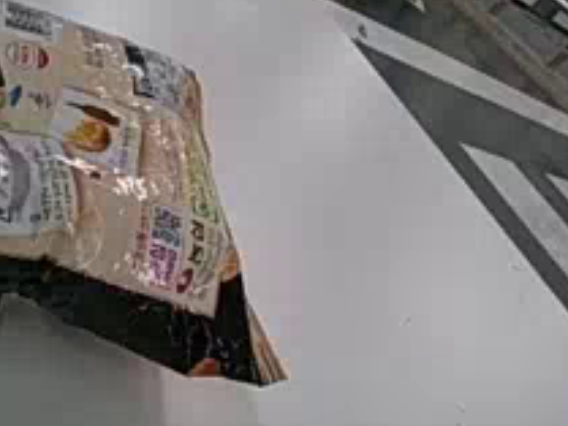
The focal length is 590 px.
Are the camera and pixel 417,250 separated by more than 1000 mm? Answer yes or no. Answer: no
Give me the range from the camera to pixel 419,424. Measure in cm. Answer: about 29.6 cm
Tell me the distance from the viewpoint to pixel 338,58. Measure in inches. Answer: about 24.7 in
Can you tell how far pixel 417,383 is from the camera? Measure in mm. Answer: about 318 mm
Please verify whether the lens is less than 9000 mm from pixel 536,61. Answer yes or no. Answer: yes
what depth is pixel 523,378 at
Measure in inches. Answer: about 15.2 in
